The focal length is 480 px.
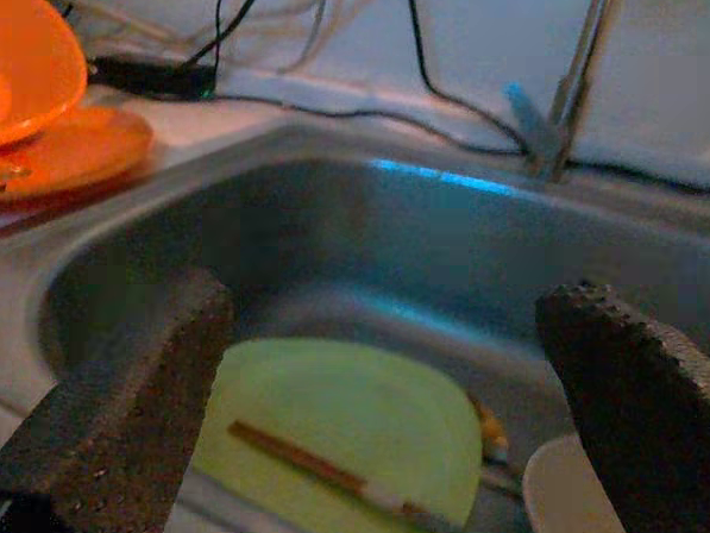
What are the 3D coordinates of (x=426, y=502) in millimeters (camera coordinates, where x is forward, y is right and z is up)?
(322, 48, -158)

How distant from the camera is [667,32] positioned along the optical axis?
39.8cm

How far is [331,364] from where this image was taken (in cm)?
42.5

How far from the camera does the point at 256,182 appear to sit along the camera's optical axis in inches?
16.16

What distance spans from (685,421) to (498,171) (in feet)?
1.339

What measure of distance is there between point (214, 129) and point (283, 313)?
7.70 inches

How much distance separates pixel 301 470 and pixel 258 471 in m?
0.030

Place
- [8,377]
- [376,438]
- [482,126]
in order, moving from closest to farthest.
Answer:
[8,377]
[376,438]
[482,126]

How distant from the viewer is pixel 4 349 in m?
0.184

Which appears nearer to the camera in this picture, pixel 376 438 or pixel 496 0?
pixel 376 438

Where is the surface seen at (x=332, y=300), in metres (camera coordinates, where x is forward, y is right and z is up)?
(0.494, -0.024, -0.034)

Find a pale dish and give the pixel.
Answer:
[567,496]

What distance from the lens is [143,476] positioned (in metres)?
0.063

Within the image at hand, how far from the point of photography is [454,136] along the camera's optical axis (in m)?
0.496

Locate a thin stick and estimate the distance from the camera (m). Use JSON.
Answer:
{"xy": [330, 475], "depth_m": 0.333}

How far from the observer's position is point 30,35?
1.235 ft

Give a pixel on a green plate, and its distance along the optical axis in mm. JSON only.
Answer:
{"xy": [355, 439], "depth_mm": 358}

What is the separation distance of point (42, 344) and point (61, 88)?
25.1 centimetres

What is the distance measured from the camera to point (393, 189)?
0.453 m

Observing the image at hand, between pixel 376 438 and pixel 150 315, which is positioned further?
pixel 376 438
